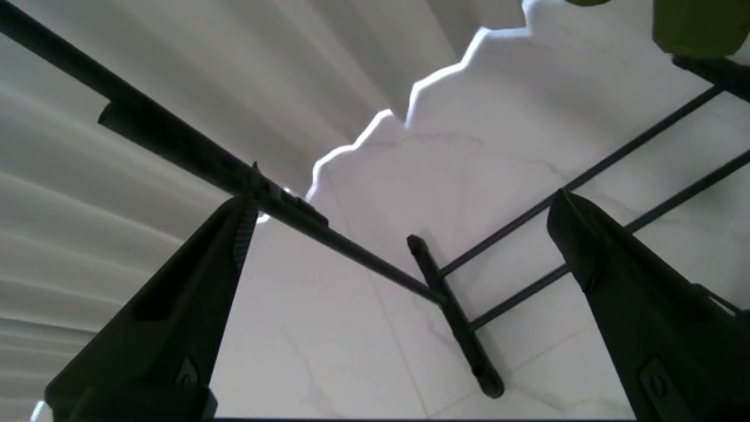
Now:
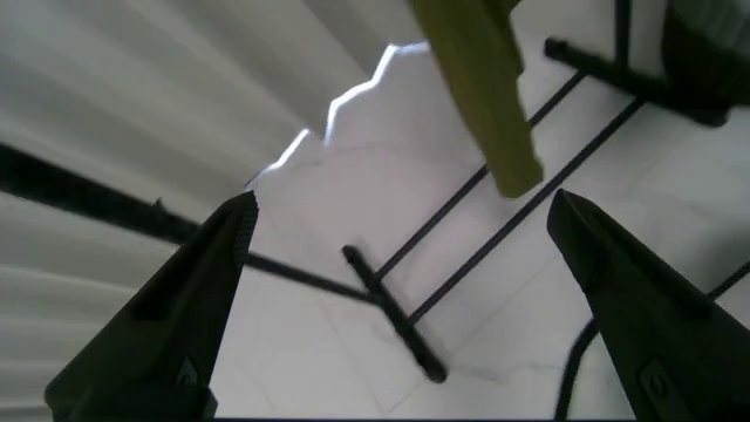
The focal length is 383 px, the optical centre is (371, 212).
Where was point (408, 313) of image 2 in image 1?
[470, 318]
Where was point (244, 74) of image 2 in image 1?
[336, 44]
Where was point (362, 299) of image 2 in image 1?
[423, 294]
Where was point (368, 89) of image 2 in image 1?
[454, 73]
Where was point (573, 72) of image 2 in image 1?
[707, 86]
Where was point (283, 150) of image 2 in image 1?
[360, 131]
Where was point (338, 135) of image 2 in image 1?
[418, 119]
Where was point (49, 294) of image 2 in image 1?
[125, 233]
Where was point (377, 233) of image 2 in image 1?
[447, 228]
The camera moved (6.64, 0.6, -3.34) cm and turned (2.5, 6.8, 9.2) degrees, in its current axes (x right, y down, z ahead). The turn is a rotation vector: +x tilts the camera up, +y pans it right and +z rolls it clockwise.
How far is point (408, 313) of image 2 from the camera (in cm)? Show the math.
Same point in image 1: (470, 318)
Lens distortion: small
Without the rotation = (470, 318) rotated by (-2.5, -6.8, -9.2) degrees = (440, 320)
Shift in x = 440 - 408 = 32 px
Pixels from centre = 440 - 371 = 69 px
Depth = (focal length * move right - pixels from centre * move ahead) / shift = (383 * 6.64 - 69 * (-3.34)) / 32 = (2543.12 - (-230.46)) / 32 = 2773.58 / 32 = 86.7 cm
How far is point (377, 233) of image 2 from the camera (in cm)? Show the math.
Same point in image 1: (447, 228)
Lens distortion: small
Without the rotation = (447, 228) rotated by (-2.5, -6.8, -9.2) degrees = (404, 236)
Shift in x = 404 - 377 = 27 px
Pixels from centre = 404 - 371 = 33 px
Depth = (focal length * move right - pixels from centre * move ahead) / shift = (383 * 6.64 - 33 * (-3.34)) / 27 = (2543.12 - (-110.22)) / 27 = 2653.34 / 27 = 98.3 cm
